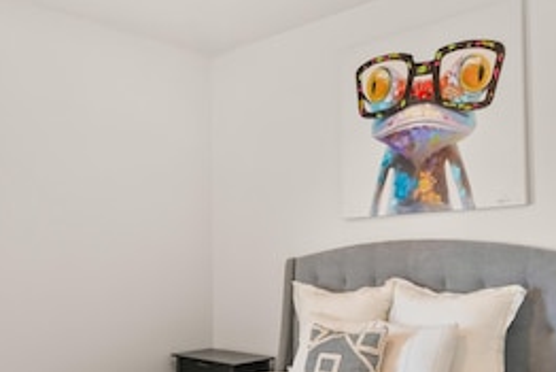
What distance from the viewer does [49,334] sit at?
3534mm

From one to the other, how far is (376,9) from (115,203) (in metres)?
1.85

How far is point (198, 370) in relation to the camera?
12.9ft

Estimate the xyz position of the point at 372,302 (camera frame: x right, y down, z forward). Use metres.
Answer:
(0.46, 0.60, 3.40)

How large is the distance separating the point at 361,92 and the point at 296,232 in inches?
35.8

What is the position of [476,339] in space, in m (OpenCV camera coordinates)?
(0.86, 0.69, 3.02)

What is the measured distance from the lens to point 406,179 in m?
3.71

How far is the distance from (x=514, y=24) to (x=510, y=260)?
1.10 metres

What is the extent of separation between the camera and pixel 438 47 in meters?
3.67

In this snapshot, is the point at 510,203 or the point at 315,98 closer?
the point at 510,203

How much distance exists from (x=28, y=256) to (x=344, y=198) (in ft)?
6.00

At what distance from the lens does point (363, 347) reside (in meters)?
2.95

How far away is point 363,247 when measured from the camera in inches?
148

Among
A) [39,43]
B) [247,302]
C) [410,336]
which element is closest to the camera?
[410,336]

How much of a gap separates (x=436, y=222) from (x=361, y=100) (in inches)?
31.8

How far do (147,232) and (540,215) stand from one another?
2.21m

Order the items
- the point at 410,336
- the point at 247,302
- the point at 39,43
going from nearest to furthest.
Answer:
the point at 410,336 < the point at 39,43 < the point at 247,302

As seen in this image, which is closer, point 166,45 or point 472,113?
point 472,113

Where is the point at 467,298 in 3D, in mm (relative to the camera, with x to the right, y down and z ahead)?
(852, 534, 3167)

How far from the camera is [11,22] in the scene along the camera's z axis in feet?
11.7

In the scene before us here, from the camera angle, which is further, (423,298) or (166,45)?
(166,45)

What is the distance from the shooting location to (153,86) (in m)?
4.36

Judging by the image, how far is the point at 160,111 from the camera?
14.4 ft
